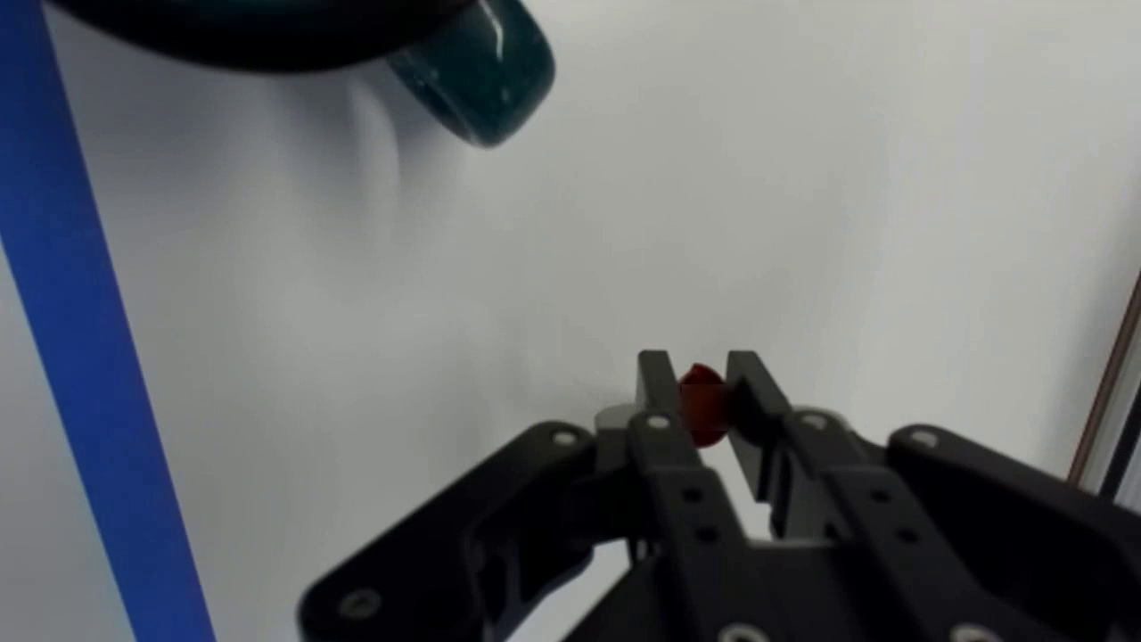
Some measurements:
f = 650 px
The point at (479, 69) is 0.074 meters above the table.
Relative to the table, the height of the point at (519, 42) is 0.072 meters.
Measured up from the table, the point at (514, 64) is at 0.073 meters.
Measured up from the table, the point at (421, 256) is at 0.000 meters.
